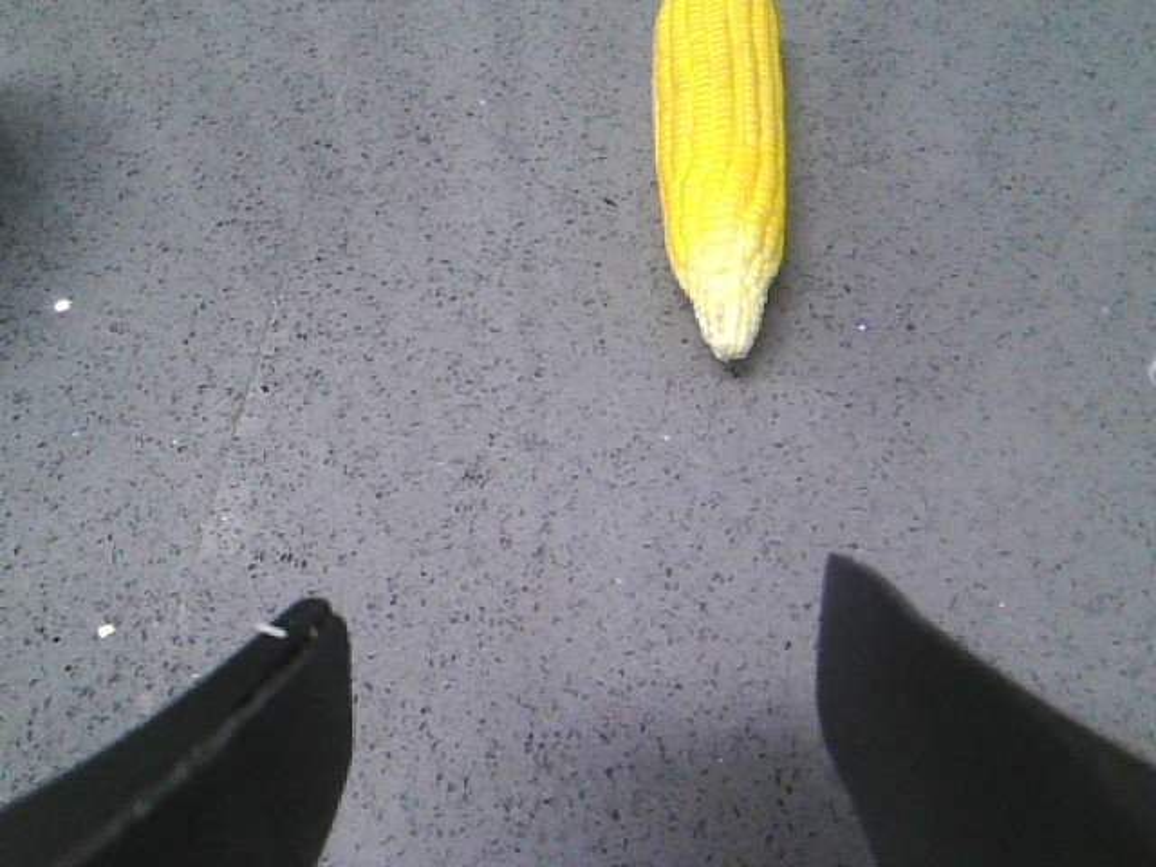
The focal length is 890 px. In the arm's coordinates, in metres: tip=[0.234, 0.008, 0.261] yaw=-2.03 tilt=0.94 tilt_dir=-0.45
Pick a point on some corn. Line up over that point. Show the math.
Corn: pixel (719, 100)
Where the gripper would land: (610, 836)
Error right in the picture ~ 0.050 m
Error up in the picture ~ 0.238 m
Picture right, in the arm's axes = (cos(yaw), sin(yaw)) = (cos(-2.03), sin(-2.03)) = (-0.443, -0.896)
Picture up, in the arm's axes = (-sin(yaw), cos(yaw)) = (0.896, -0.443)
Move = error right * picture right + error up * picture up = 0.050 * (-0.443, -0.896) + 0.238 * (0.896, -0.443) = (0.191, -0.150) m
Goal = tip + move = (0.234, 0.008) + (0.191, -0.150) = (0.425, -0.142) m
Distance to move = sqrt(0.191**2 + (-0.150)**2) = 0.243 m
Lined up before the move (within 0.02 m)? 0.243 >= 0.02, so no
